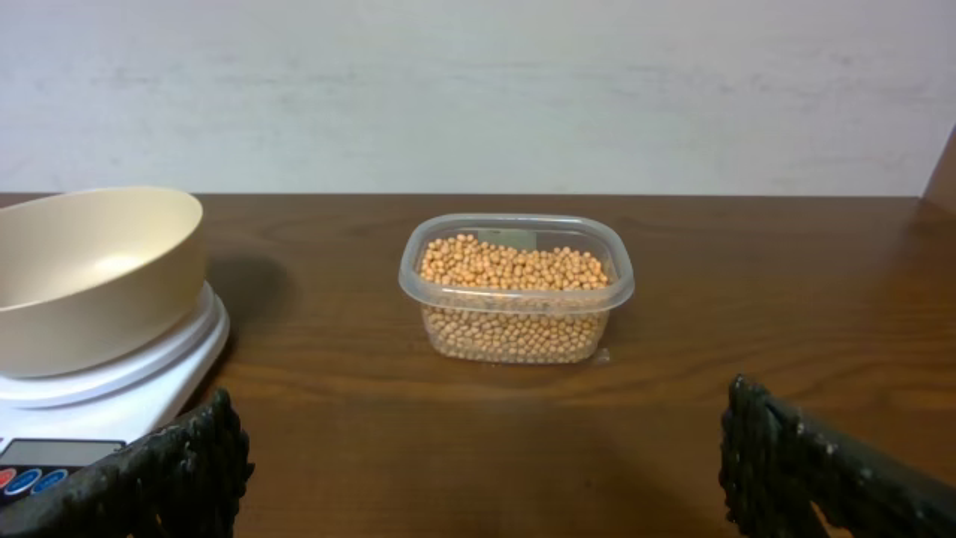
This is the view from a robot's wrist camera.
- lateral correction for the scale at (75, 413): Left
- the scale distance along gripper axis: 6.0 in
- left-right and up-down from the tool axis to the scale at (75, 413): 9.4 in left, 5.1 in down
